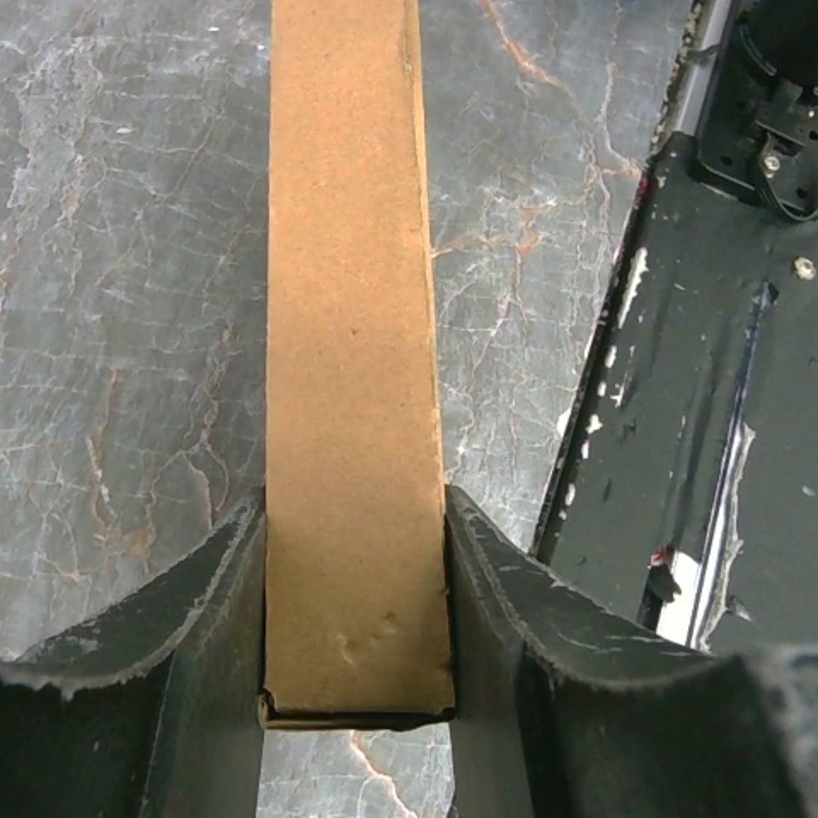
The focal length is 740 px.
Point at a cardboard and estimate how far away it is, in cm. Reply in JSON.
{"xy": [357, 626], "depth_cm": 12.5}
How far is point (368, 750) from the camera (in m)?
0.250
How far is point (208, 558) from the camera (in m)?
0.105
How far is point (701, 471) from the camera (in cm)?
30.4
